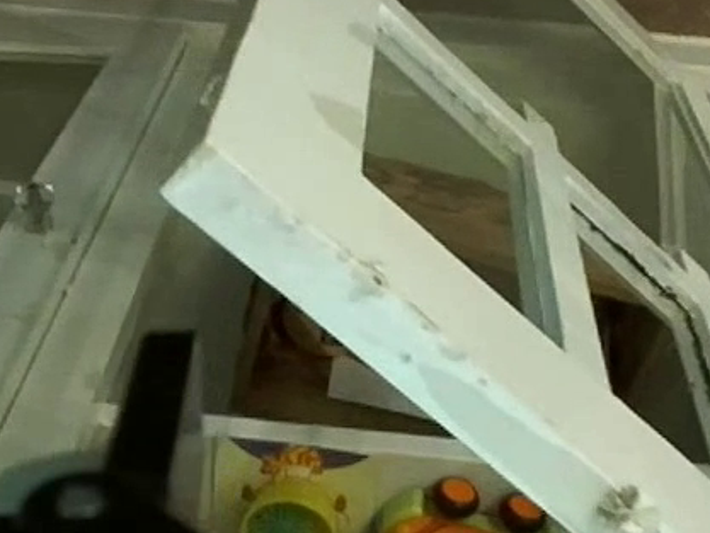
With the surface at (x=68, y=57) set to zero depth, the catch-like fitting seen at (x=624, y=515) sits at -798 mm.
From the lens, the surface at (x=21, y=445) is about 683 mm away.
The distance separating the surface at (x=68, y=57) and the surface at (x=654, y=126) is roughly 579 mm.
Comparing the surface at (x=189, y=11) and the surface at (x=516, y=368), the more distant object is the surface at (x=189, y=11).
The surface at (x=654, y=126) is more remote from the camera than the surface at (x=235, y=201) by 853 mm.
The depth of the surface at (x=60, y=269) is 834 mm.
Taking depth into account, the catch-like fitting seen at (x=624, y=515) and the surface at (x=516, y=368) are 59 mm apart.
